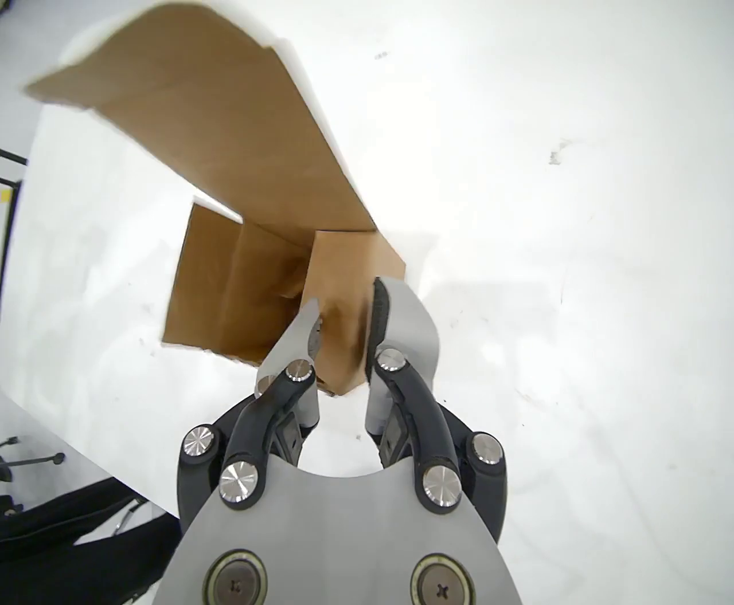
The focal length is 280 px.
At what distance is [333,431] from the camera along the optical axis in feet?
0.692

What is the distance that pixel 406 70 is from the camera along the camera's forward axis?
0.724ft

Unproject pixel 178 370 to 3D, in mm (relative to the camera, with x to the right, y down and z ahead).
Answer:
(-164, 75, 262)

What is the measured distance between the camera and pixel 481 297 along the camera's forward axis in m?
0.188

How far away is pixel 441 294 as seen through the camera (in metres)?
0.197

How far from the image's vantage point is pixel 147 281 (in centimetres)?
28.5

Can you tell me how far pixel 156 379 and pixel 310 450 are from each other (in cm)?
17.1

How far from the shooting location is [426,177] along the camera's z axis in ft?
0.683

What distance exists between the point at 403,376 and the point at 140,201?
1.140 ft

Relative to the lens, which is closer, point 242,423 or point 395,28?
point 242,423

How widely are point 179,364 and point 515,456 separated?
286 mm

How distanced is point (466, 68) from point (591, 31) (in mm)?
96

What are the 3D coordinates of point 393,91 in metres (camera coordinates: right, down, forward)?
(0.035, -0.164, 0.222)

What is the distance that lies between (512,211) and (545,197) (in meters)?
0.023

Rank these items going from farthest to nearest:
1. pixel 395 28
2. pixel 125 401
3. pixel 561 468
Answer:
1. pixel 125 401
2. pixel 395 28
3. pixel 561 468

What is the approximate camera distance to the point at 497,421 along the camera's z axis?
17.8 centimetres

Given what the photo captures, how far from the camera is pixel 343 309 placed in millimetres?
137

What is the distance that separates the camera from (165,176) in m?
0.290

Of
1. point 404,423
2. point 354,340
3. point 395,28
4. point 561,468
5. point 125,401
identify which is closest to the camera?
point 404,423

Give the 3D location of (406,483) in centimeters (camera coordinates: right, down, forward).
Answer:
(1.2, 4.1, 5.8)

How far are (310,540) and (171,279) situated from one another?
28.8cm

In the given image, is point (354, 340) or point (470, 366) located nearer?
point (354, 340)

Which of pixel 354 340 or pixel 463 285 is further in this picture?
pixel 463 285
